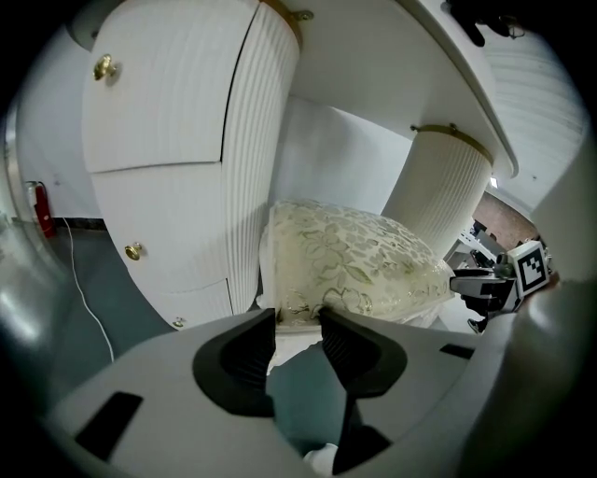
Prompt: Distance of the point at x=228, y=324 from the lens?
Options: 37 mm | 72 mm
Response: 72 mm

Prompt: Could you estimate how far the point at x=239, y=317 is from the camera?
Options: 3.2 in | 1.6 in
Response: 3.2 in

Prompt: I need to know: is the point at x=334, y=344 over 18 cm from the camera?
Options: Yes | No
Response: No

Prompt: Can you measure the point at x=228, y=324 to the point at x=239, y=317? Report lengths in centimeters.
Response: 1.1 cm

